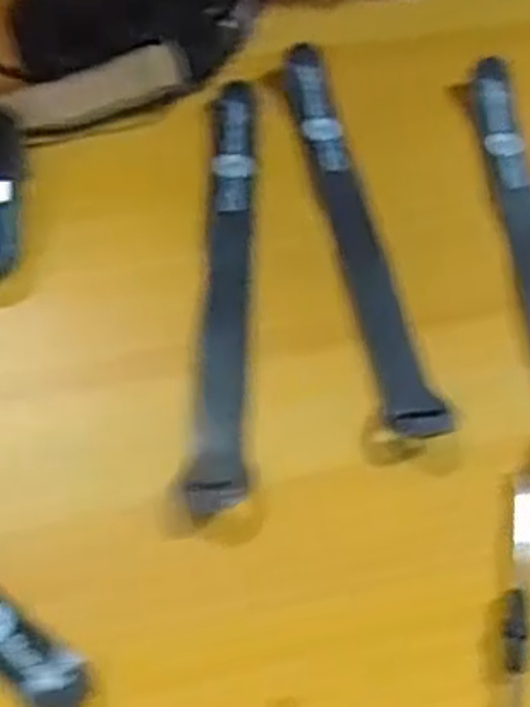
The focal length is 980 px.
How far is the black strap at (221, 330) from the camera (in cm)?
38.5
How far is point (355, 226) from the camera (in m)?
0.39
